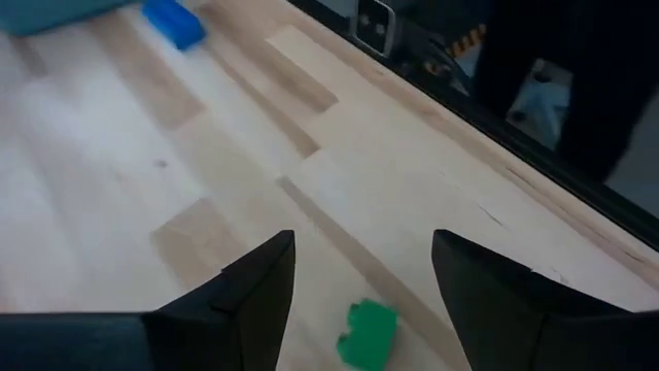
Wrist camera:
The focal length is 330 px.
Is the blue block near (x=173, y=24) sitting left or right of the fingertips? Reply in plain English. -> Pretty sure it's left.
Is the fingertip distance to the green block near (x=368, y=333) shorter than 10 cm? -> Yes.
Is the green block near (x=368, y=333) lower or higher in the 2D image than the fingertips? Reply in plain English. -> The green block near (x=368, y=333) is lower in the 2D image.
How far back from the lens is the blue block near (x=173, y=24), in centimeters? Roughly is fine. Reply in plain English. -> I'd estimate 32 cm.
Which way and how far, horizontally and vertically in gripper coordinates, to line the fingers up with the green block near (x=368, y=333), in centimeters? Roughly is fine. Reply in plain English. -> Shift 1 cm right and 7 cm down.
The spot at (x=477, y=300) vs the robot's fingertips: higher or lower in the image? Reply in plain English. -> In the image, the spot at (x=477, y=300) appears lower than the robot's fingertips.
